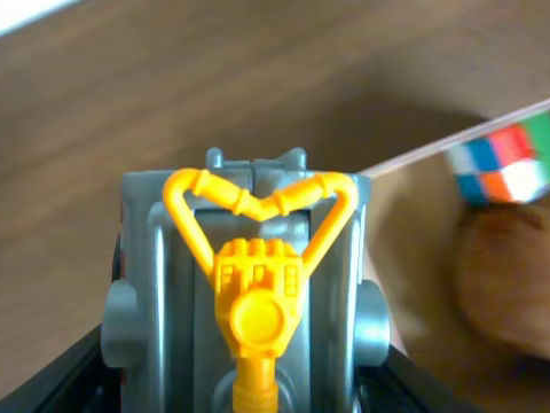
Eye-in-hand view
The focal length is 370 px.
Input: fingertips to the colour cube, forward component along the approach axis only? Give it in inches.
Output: 6.5
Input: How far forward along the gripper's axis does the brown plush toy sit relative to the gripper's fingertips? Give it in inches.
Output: 5.3
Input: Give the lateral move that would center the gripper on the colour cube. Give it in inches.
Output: right: 7.5
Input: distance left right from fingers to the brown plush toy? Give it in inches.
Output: right: 7.6
